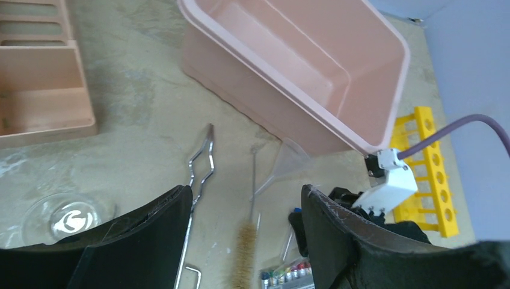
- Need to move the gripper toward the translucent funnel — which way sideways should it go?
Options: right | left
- right
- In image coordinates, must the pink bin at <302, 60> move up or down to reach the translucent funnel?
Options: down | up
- down
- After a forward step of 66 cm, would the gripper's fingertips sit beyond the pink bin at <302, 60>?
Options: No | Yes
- Yes
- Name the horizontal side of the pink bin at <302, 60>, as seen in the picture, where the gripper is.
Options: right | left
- left
